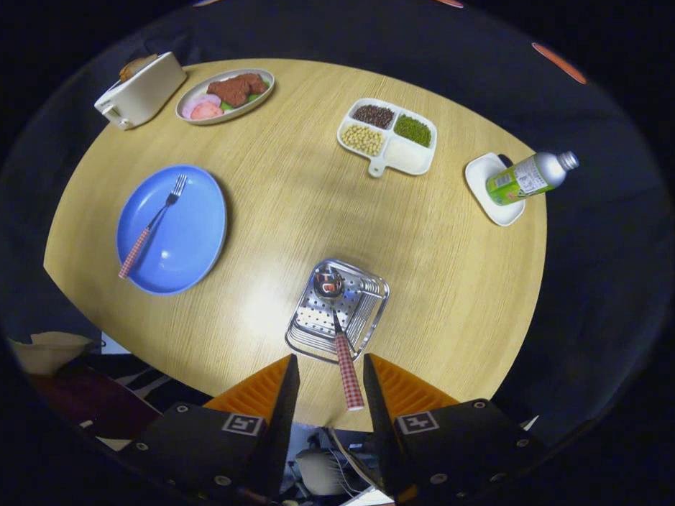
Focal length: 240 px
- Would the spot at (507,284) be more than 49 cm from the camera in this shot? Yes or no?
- No
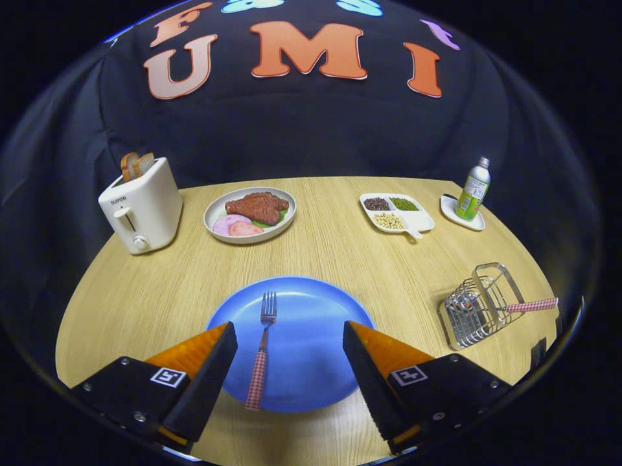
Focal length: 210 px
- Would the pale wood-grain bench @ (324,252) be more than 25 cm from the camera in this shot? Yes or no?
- Yes
